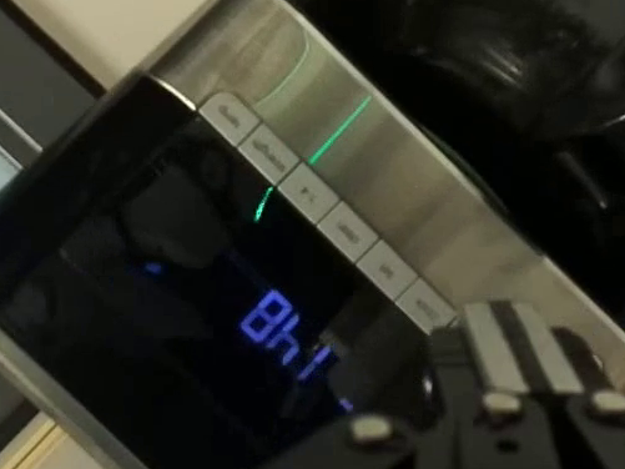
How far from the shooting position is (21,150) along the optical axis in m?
0.600

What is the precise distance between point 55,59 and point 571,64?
1.279ft

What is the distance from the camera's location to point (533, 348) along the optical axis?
149 mm

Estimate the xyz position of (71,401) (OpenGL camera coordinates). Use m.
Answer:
(-0.066, -0.046, -0.251)

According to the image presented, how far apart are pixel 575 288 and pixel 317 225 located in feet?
0.271

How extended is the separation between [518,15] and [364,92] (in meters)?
0.088

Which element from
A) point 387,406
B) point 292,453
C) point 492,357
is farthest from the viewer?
point 387,406

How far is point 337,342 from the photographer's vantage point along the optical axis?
26.5 cm

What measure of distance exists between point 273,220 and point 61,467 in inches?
12.91

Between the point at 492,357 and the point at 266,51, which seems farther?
the point at 266,51

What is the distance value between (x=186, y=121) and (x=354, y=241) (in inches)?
2.37

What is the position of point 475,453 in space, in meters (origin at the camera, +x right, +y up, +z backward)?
(0.021, -0.028, -0.117)

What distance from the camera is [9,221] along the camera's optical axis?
259 millimetres

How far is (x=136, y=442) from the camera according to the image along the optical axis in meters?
0.251

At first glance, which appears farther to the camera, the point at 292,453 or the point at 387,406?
the point at 387,406

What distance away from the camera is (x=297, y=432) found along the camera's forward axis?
0.260m

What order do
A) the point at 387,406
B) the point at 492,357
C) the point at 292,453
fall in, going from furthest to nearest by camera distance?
the point at 387,406 > the point at 492,357 > the point at 292,453

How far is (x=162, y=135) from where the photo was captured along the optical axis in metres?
0.269

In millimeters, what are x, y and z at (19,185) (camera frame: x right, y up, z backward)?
(-84, 14, -267)

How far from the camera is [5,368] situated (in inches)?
9.88

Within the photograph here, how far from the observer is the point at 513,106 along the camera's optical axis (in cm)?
30.8

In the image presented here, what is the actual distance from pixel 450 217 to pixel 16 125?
40.2 centimetres
